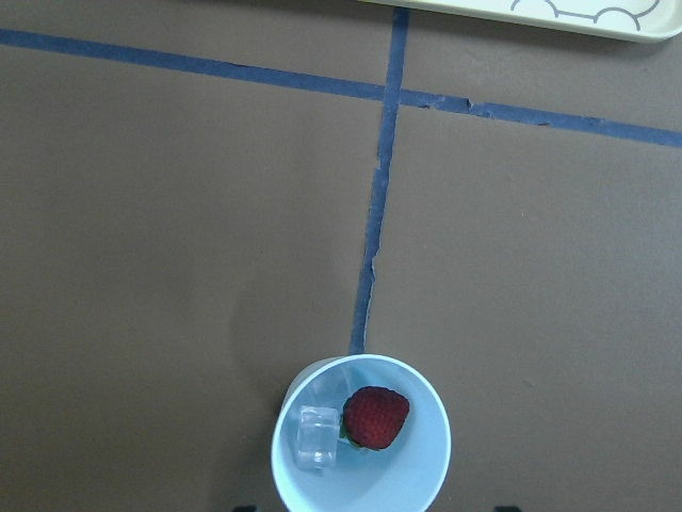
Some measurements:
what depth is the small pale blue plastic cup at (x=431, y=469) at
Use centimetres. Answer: I'd estimate 23.1 centimetres.
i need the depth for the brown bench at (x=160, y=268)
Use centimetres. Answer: The camera is 29.5 centimetres from the brown bench at (x=160, y=268).
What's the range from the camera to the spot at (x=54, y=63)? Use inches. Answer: Its depth is about 11.8 inches.
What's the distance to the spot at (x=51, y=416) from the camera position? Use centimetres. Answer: 28.6 centimetres, roughly.
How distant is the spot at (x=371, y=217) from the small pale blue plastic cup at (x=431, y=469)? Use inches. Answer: About 5.7 inches, straight-line.
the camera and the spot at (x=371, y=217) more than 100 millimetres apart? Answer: Yes
